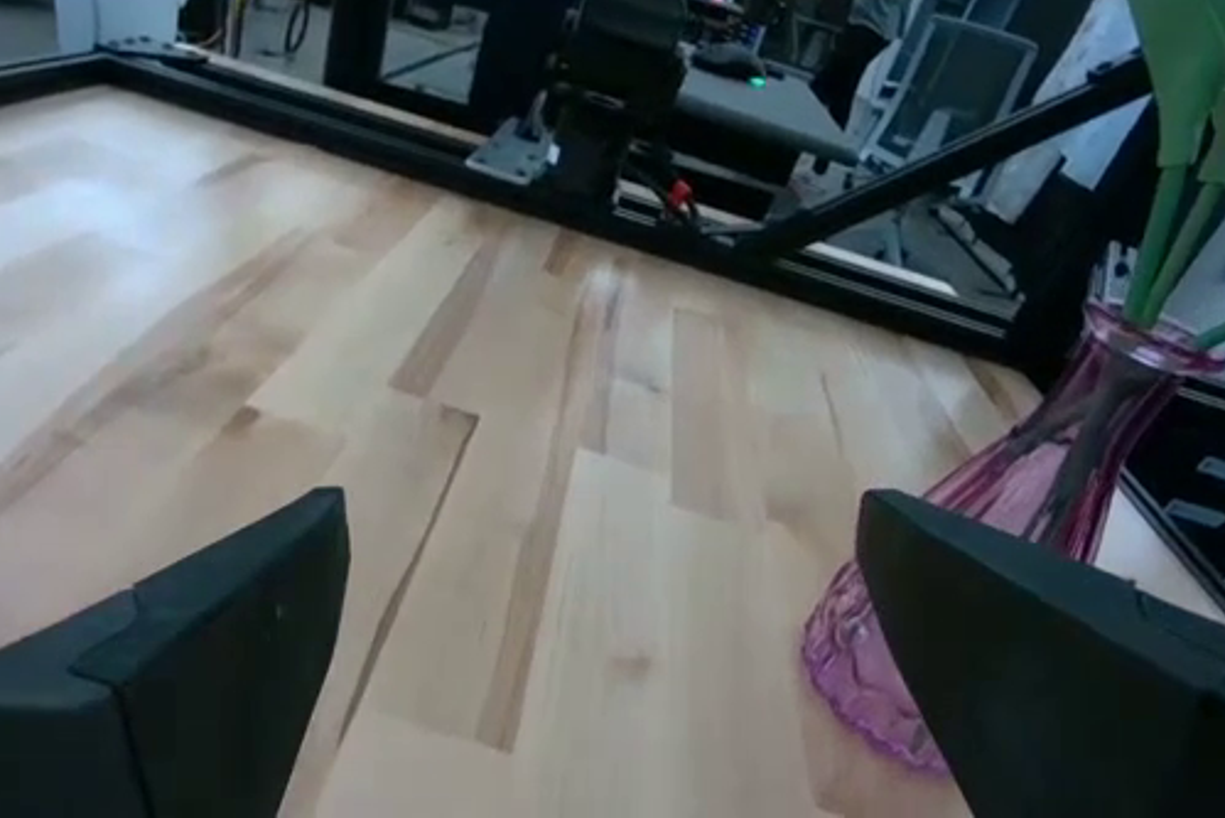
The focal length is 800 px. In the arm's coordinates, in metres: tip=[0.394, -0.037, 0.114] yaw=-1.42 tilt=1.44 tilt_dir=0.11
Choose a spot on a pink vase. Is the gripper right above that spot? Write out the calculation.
Pink vase: pixel (1022, 490)
Where the gripper would land: below the image
Offset right in the image ≈ 0.139 m
Offset up in the image ≈ 0.094 m
Image right, in the arm's axes = (cos(yaw), sin(yaw)) = (cos(-1.42), sin(-1.42)) = (0.150, -0.989)
Image up, in the arm's axes = (-sin(yaw), cos(yaw)) = (0.989, 0.150)
Move = offset right × image right + offset up × image up = 0.139 × (0.150, -0.989) + 0.094 × (0.989, 0.150) = (0.114, -0.123) m
Target = tip + move = (0.394, -0.037) + (0.114, -0.123) = (0.508, -0.160) m
Length of the move = √(0.114² + (-0.123)²) = 0.168 m
Lined up (within 0.02 m)? 0.168 ≥ 0.02, so no
